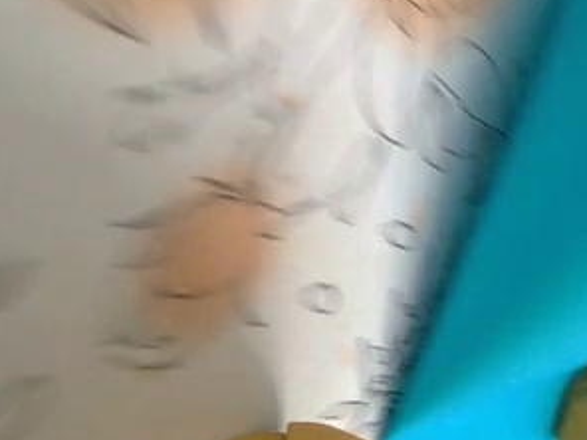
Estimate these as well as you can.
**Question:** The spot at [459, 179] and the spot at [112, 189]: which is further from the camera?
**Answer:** the spot at [459, 179]

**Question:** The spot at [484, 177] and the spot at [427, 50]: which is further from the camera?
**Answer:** the spot at [484, 177]

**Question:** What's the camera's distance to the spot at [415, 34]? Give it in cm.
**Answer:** 9.0cm

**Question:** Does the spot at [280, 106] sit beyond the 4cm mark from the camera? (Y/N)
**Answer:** Y

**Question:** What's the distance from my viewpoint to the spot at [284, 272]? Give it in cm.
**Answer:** 8.6cm

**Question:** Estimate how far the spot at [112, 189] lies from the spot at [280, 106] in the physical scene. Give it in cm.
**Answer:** 2.0cm

